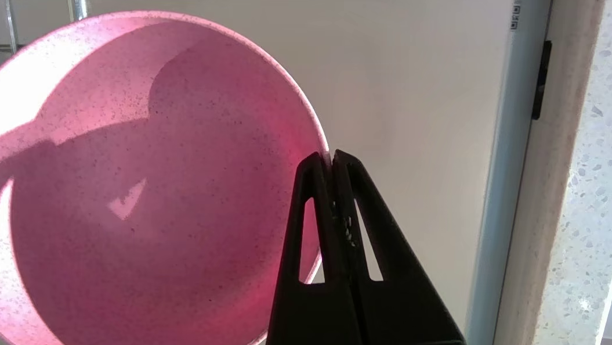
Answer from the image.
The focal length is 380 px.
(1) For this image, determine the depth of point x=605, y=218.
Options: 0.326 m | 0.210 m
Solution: 0.210 m
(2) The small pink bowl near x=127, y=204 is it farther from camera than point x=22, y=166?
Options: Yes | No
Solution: Yes
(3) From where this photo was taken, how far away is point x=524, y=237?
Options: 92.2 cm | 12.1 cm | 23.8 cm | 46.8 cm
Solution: 23.8 cm
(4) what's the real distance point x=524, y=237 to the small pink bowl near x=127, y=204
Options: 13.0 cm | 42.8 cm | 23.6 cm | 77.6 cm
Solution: 23.6 cm
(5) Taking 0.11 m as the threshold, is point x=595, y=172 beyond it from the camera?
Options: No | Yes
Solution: Yes
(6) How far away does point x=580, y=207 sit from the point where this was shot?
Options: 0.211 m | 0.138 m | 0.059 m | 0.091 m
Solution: 0.211 m
